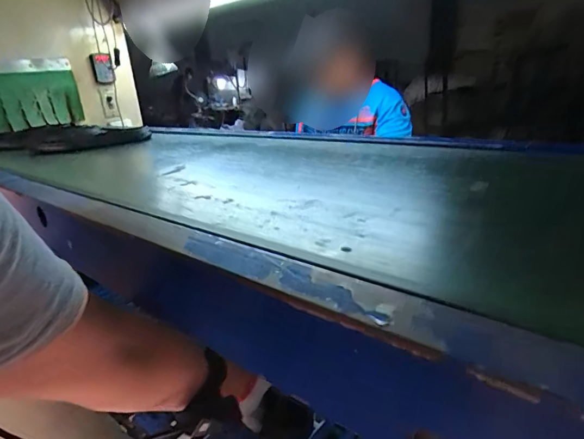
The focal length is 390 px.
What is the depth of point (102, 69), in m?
1.360
